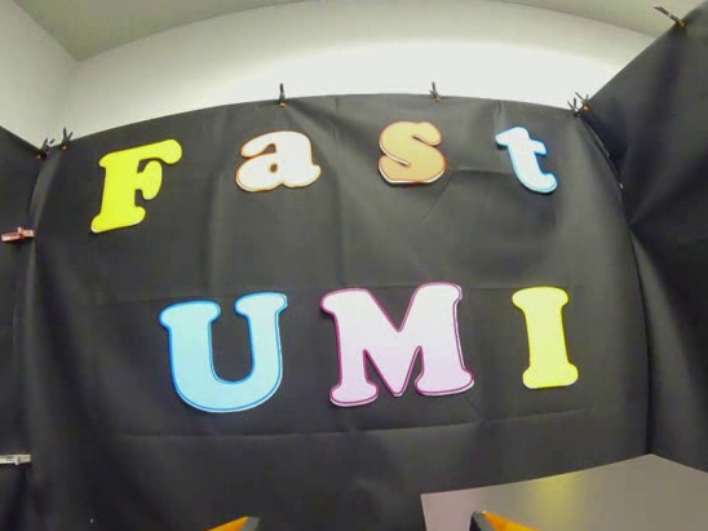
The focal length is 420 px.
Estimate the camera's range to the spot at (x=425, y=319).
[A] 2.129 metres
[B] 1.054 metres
B
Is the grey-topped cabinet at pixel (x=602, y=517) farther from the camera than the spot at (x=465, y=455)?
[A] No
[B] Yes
A
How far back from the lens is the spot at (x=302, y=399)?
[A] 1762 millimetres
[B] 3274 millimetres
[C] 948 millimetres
C
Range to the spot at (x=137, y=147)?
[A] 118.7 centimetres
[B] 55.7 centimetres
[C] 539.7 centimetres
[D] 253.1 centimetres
A
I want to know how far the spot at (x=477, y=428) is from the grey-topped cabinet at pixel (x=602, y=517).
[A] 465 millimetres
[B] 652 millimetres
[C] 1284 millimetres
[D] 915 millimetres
B
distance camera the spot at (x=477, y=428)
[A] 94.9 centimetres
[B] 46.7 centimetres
A
